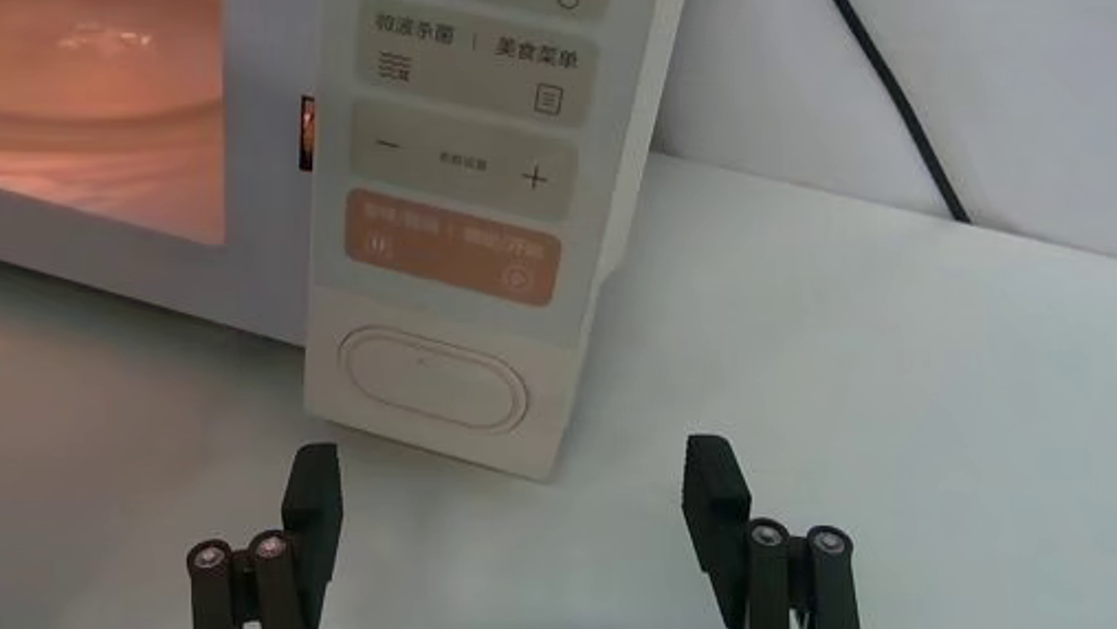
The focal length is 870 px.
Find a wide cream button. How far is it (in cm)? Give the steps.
Location: (432, 381)
Edge pixels: (341, 354), (526, 406)
Apparent size = sqrt((526 - 341)**2 + (406 - 354)**2) = 192 px
Actual size ~ 5.7 cm
Depth = focal length * actual size / apparent size = 870 * 5.7 / 192 = 25.8 cm
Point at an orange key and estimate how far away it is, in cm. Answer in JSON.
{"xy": [454, 249], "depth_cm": 23.3}
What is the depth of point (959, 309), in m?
0.407
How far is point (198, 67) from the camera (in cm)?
41.4
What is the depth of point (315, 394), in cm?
27.0
